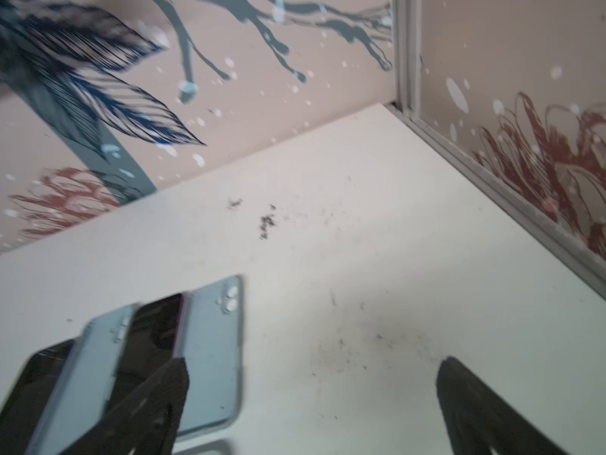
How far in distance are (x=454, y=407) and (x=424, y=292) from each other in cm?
19.0

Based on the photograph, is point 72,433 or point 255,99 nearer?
point 72,433

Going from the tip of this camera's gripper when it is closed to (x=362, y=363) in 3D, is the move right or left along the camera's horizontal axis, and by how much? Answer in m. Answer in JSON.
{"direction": "right", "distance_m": 0.052}

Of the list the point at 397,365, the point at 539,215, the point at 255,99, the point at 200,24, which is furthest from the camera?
the point at 255,99

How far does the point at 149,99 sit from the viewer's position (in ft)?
1.555

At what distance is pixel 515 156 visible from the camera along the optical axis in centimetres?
32.4

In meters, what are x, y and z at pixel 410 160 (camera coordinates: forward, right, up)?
(0.390, 0.168, 0.098)

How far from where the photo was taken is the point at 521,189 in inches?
13.23

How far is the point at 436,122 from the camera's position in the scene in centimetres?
47.9

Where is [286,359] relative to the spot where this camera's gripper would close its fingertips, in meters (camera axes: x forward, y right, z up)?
(0.164, -0.019, -0.074)

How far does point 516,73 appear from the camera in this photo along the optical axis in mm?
279

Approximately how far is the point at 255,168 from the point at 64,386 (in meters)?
0.388

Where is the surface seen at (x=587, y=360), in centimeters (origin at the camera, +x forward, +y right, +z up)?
(18.7, 21.9, -9.5)

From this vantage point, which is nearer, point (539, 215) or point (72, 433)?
point (72, 433)

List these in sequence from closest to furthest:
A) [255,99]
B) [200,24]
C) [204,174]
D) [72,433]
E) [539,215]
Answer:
[72,433] → [539,215] → [200,24] → [255,99] → [204,174]

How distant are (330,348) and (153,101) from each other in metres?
0.497

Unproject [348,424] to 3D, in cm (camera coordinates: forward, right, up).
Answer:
(21.0, 3.8, -15.1)

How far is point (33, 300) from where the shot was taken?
445mm

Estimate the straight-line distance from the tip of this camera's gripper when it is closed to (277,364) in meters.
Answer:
0.183

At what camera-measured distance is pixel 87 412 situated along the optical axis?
0.286 metres

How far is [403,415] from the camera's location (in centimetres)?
20.2

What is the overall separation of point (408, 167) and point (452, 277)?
7.20 inches

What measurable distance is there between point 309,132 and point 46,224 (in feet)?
1.958

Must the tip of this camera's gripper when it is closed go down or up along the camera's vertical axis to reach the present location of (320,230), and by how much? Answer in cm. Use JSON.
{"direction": "up", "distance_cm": 4.5}

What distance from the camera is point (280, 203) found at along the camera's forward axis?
41.7 cm

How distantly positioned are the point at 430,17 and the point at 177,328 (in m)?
0.559
